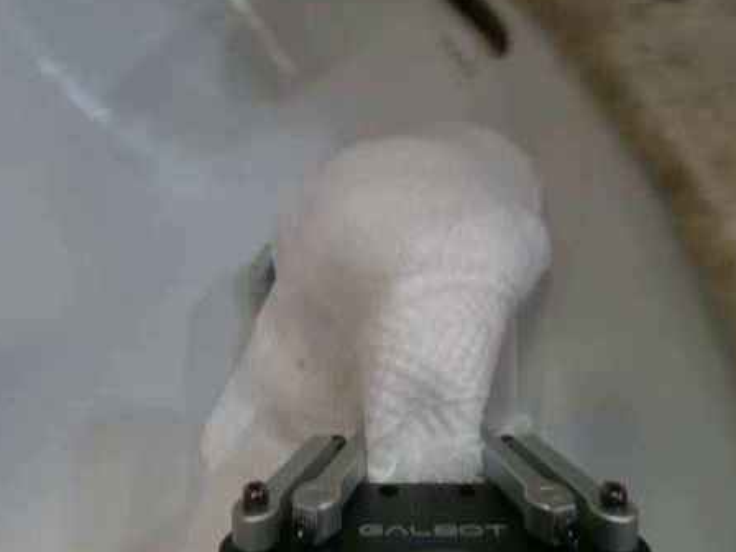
Find the depth of pixel column 478, row 268. In cm, please. Answer in JSON.
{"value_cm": 17.2}
Give the depth of pixel column 730, row 51 relative to the camera. In cm, please. Answer in JSON.
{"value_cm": 20.1}
is the camera less than 7 centimetres away from the towel at column 408, row 280
Answer in JSON.
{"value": false}
Depth to pixel column 534, row 459, please. In cm, please. Answer in JSON.
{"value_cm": 14.4}
distance camera pixel column 388, row 441
In cm, please. Answer in JSON.
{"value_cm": 15.5}
depth of pixel column 408, row 409
In cm, please. Answer in JSON.
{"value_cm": 15.7}
Find the real distance, not the image one, between pixel column 408, row 409 and the towel at column 408, row 280. In cm, please. Answer in JSON.
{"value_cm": 3.1}
What depth does the camera see pixel column 326, row 303 at, in cm? Answer in JSON.
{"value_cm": 19.4}
